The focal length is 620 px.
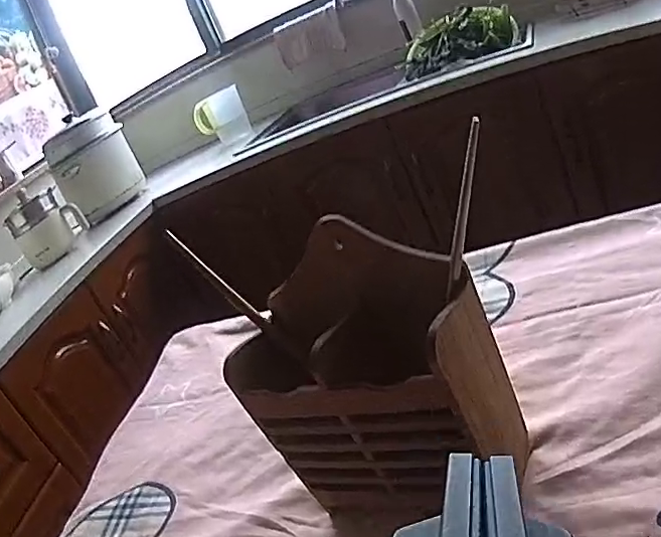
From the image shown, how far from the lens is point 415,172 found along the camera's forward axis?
4.727 feet

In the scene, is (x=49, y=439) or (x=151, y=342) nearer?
(x=49, y=439)

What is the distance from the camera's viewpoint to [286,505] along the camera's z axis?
1.446ft

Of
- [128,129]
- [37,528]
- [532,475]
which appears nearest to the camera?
[532,475]

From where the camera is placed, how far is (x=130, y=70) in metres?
2.375

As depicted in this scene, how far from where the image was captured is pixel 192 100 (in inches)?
84.01

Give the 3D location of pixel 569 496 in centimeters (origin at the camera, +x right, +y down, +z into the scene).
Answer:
(13.8, 13.5, 32.8)

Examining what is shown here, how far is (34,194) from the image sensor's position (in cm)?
164.0

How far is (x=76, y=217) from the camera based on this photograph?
5.602ft

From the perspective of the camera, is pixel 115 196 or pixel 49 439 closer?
pixel 49 439

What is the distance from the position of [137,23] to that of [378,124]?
1.404 m

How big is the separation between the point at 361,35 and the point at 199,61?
71.1 centimetres

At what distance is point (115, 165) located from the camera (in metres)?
1.803

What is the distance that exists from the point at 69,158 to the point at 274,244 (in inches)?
27.71

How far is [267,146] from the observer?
1.531m

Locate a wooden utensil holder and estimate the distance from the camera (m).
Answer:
[378,406], 0.328 m

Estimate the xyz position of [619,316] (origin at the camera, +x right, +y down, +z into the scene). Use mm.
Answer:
(223, 36, 443)

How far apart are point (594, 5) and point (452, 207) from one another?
689 millimetres
